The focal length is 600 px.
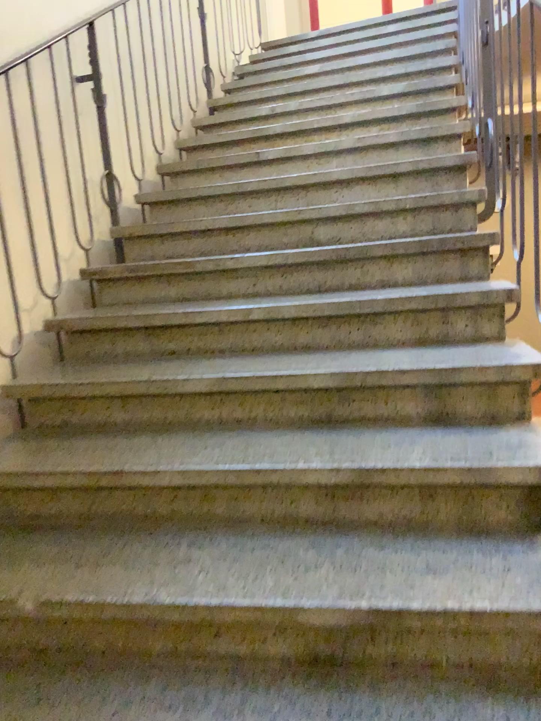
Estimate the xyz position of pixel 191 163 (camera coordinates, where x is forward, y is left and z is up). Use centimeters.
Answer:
(339, 44, 107)

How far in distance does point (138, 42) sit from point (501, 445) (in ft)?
9.24

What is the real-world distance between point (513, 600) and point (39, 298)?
1.96 m

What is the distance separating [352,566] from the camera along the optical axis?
1.27 m

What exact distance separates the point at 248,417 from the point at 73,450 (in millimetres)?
506

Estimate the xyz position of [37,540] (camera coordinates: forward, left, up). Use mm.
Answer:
(1534, 596, -482)

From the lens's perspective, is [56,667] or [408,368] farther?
[408,368]

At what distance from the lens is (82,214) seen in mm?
2678

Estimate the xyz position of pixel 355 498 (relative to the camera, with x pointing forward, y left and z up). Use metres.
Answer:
(1.43, -0.21, -0.35)

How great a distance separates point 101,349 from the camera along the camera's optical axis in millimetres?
2150

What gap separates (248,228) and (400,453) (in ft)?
4.72

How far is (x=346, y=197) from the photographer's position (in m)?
2.59

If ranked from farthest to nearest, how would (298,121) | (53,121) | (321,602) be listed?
1. (298,121)
2. (53,121)
3. (321,602)

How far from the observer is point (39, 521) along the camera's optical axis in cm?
162

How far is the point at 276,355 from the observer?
185 cm

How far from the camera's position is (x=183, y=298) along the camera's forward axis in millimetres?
2219

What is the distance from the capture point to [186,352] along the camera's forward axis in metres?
1.98

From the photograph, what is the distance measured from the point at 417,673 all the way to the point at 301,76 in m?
4.00

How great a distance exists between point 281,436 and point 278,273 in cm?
83

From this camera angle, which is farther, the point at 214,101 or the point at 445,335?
the point at 214,101

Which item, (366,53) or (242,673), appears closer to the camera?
(242,673)

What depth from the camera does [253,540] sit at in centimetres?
145

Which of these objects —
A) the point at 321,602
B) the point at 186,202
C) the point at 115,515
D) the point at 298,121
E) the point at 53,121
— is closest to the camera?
the point at 321,602
